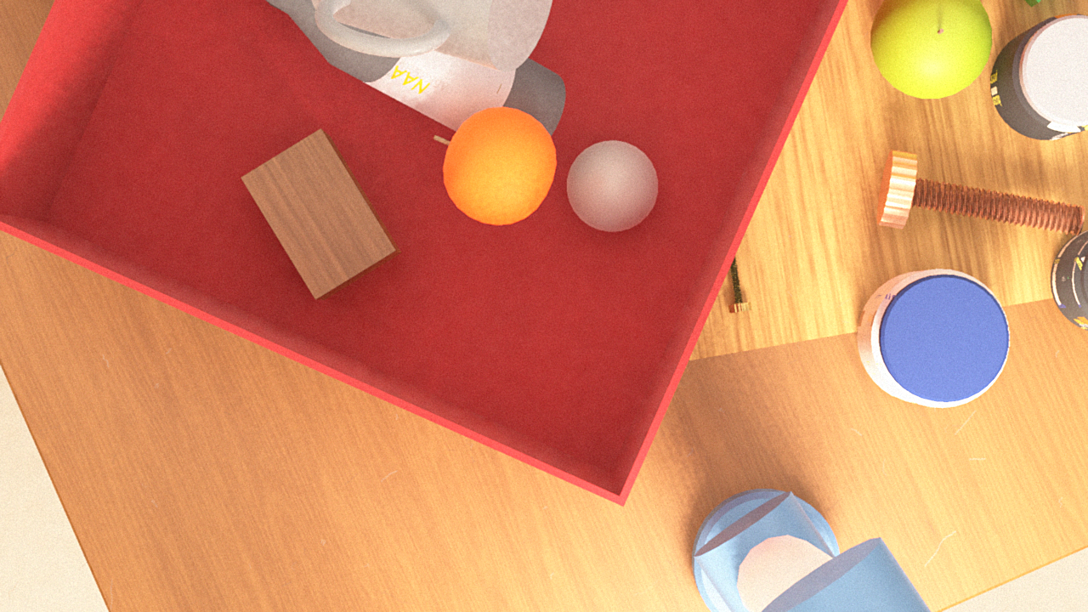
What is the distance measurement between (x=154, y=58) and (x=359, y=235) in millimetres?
189

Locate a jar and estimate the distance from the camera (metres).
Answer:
(933, 337), 1.592 metres

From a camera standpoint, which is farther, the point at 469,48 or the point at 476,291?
the point at 476,291

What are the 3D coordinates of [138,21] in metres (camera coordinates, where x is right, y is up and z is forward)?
(-0.256, 0.180, 1.690)

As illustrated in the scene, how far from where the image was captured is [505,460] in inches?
66.63

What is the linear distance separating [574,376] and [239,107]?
0.892 feet

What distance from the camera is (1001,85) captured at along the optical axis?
5.397ft

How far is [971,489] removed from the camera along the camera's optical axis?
66.62 inches

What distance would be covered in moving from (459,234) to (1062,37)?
1.290ft

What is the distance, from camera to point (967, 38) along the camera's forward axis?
162.6 cm

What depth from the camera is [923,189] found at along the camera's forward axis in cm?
166.3

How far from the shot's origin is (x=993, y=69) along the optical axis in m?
1.681

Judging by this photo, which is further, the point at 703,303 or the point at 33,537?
the point at 33,537

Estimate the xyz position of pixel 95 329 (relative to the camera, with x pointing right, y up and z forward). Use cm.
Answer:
(-28.4, -1.5, 169.2)

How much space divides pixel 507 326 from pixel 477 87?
0.592ft

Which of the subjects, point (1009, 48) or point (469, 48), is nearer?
point (469, 48)

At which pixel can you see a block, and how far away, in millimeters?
[320,215], 1622 millimeters

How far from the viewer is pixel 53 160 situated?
64.27 inches

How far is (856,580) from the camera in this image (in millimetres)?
1182
